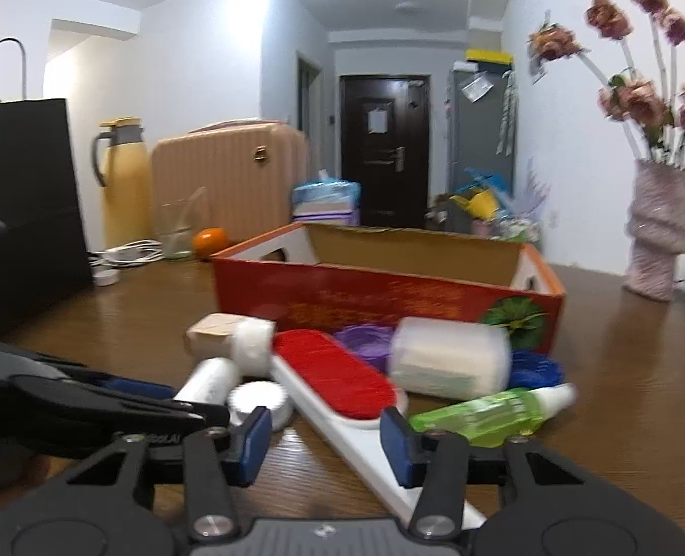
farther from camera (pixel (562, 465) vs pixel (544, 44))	Pixel (544, 44)
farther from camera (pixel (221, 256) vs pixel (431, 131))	Pixel (431, 131)
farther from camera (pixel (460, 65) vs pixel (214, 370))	Pixel (460, 65)
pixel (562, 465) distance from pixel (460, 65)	336.0cm
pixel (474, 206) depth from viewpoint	267.4cm
